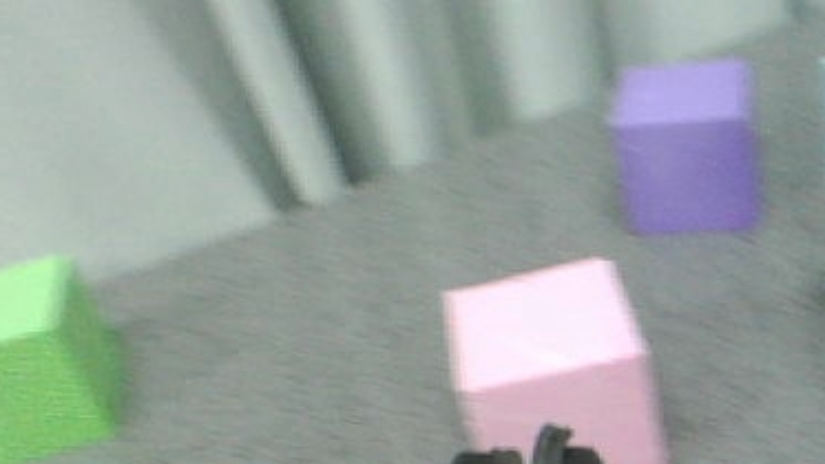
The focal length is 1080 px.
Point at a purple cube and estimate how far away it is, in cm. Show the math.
Pixel: (682, 118)
Opposite edges: (677, 65), (691, 231)
Apparent size = √((691 − 677)² + (231 − 65)²) = 167 px
Real size ≈ 8.0 cm
Distance = focal length × real size / apparent size = 1080 × 8.0 / 167 = 51.7 cm
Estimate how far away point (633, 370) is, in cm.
35.7
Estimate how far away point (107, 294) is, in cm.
57.6
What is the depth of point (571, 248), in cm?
52.5
